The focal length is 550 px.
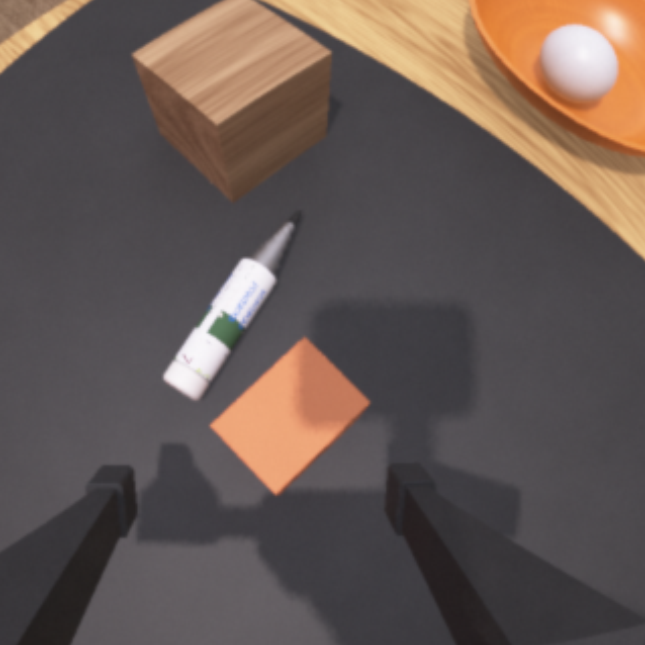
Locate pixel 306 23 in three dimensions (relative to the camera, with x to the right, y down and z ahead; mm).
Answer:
(-5, -170, 281)

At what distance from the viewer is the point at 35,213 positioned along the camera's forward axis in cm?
23.6

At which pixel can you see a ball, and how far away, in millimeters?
(579, 63), 234 millimeters

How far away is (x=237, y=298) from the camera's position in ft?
0.684

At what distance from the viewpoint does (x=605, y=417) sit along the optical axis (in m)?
0.218

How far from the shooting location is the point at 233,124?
0.636ft

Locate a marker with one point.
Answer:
(229, 314)

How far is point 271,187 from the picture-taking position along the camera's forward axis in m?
0.244

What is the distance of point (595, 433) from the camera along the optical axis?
21.5 centimetres

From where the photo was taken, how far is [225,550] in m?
0.194

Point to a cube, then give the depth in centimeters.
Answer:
(237,91), 19.2 centimeters

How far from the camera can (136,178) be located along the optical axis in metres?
0.243

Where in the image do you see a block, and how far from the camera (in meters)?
(292, 415), 0.173 meters

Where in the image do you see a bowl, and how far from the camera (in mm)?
[643,41], 275 mm
